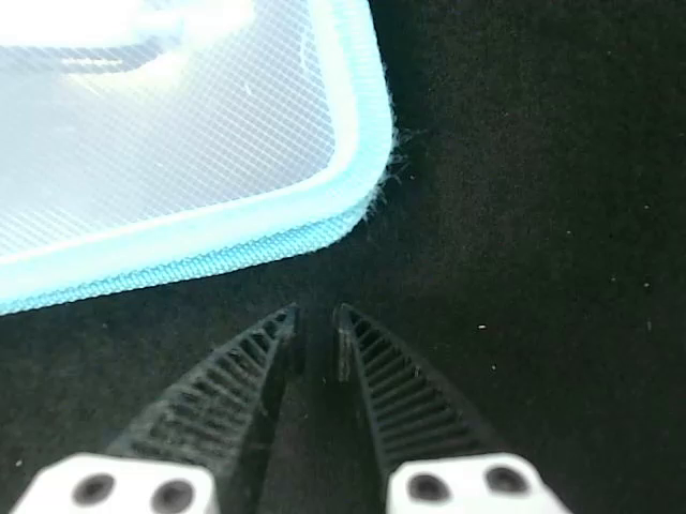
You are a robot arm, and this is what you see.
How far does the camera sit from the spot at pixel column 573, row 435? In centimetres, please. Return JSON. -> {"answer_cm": 15.2}
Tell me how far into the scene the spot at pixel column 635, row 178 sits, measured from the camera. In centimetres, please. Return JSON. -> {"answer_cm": 15.6}
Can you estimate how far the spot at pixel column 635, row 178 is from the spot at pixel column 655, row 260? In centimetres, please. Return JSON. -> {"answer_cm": 2.7}
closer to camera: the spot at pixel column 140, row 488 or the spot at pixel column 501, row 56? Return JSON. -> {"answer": "spot at pixel column 140, row 488"}
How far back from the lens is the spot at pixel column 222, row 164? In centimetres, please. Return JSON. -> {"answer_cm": 15.3}
